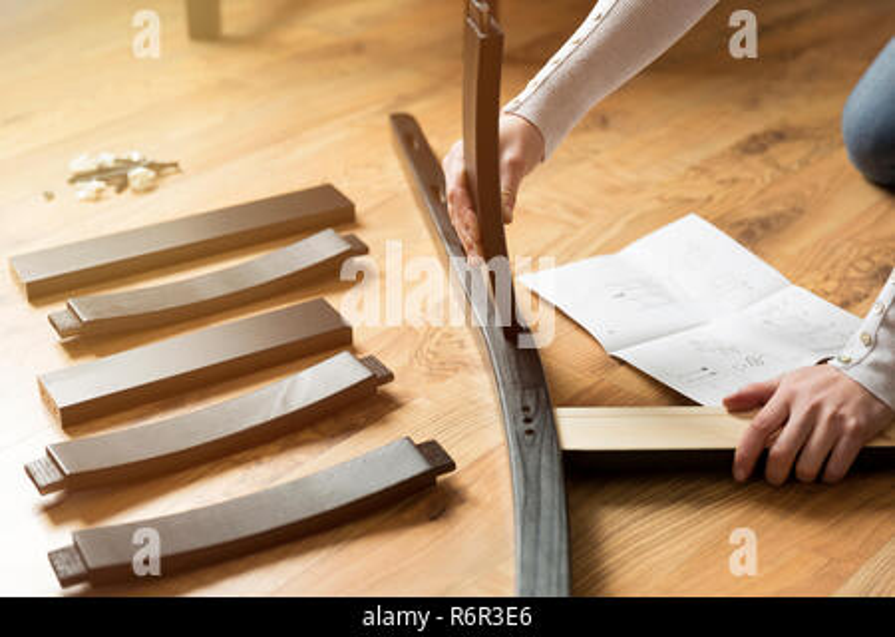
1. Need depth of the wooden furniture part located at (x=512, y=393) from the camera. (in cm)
Roughly 169.2 centimetres from the viewpoint.
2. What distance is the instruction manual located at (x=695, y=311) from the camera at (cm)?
187.2 centimetres or so.
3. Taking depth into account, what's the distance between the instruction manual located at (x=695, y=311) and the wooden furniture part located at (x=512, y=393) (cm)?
Roughly 28.4 centimetres in a straight line.
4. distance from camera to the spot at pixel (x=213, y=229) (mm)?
The depth is 2019 millimetres.
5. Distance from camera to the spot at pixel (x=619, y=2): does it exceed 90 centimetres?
Yes
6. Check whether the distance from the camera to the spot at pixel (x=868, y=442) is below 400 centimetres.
Yes
